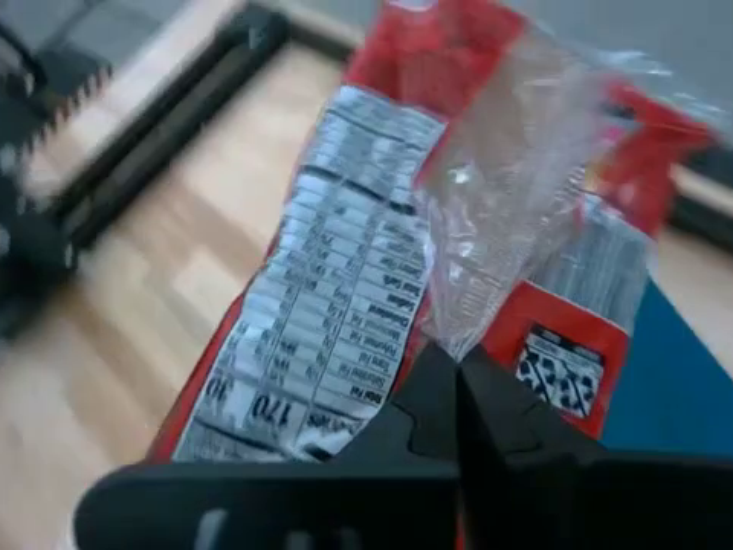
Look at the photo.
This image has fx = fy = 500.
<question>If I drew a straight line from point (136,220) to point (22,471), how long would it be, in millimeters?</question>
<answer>229 millimeters or so.</answer>
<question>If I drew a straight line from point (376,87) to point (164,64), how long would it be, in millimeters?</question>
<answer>506 millimeters or so.</answer>
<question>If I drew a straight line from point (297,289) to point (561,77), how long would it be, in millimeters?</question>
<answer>102 millimeters or so.</answer>
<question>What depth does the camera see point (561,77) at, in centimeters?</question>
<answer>The camera is 14.9 centimeters from point (561,77).</answer>
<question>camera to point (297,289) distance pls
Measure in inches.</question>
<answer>That's 5.1 inches.</answer>
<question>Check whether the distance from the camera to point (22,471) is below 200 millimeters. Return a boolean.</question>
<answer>false</answer>
